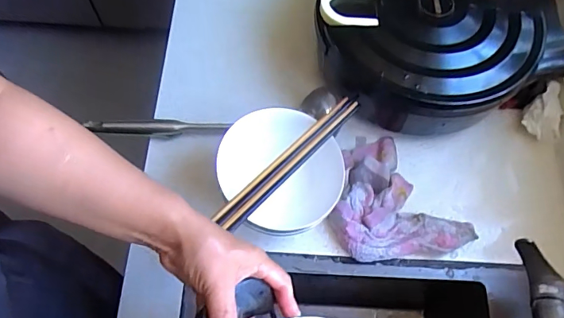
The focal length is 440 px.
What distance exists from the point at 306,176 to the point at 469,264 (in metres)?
0.25

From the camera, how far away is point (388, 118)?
1.973ft

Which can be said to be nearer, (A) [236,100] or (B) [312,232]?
(B) [312,232]

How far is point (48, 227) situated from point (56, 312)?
8.2 centimetres

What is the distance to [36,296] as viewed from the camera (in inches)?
14.74

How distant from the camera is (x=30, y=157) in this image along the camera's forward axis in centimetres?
34.8

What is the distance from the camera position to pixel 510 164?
2.050 ft

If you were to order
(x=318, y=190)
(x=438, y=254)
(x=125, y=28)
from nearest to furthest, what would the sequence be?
1. (x=318, y=190)
2. (x=438, y=254)
3. (x=125, y=28)

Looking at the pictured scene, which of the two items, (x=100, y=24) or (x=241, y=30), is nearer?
(x=241, y=30)

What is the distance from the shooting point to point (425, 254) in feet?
1.83

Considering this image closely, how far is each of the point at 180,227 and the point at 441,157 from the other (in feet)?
1.29

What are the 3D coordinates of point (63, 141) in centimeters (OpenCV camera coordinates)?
(-17.5, -1.4, 35.7)

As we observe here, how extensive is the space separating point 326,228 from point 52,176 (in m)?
0.33

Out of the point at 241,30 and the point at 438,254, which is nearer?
the point at 438,254

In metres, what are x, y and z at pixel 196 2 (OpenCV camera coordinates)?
(-0.139, -0.254, 0.722)

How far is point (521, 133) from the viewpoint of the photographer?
635mm

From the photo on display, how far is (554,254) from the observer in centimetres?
58.7

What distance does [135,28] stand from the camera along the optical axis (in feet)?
5.18

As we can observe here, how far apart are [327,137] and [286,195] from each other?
0.285ft

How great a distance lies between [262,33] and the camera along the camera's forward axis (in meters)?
0.71

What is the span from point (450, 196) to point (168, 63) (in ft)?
1.47

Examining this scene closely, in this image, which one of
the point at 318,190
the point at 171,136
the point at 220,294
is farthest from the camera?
the point at 171,136

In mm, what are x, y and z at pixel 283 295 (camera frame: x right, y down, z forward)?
(1, 128, 418)
